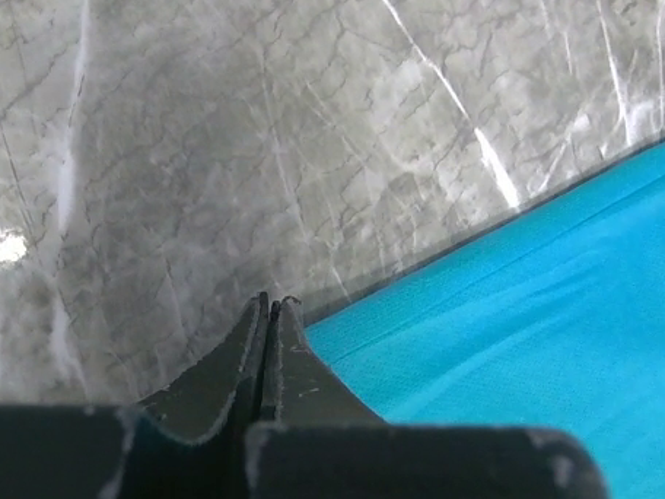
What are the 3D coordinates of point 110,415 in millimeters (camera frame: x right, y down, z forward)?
(-14, 10, 35)

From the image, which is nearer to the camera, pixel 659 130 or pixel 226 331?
pixel 226 331

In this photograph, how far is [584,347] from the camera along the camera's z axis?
0.702ft

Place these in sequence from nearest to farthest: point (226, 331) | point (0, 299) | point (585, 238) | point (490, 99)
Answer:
1. point (0, 299)
2. point (226, 331)
3. point (490, 99)
4. point (585, 238)

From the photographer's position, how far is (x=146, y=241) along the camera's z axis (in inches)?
5.85

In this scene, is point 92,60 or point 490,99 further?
point 490,99

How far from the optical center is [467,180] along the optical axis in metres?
0.19

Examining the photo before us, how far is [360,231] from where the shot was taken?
0.573ft

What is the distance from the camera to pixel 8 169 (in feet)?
0.44

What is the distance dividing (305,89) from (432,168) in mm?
48

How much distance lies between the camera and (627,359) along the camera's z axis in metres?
0.22

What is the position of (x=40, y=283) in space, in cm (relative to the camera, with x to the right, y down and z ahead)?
(-7.4, 0.9, 13.9)

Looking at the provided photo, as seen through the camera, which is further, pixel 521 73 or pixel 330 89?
pixel 521 73

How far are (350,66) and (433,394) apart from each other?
0.11m

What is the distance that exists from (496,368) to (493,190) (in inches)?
2.40

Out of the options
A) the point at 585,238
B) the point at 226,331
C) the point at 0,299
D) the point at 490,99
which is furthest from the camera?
the point at 585,238

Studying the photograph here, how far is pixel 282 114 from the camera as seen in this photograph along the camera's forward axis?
0.16 meters

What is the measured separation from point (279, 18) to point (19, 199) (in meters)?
0.08

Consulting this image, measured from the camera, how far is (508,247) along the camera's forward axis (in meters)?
0.20

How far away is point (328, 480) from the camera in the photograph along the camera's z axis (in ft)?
0.10

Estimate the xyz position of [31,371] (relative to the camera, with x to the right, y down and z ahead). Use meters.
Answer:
(-0.076, 0.031, 0.140)

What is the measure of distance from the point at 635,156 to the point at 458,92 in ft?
0.27

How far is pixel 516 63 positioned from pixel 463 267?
0.231 feet
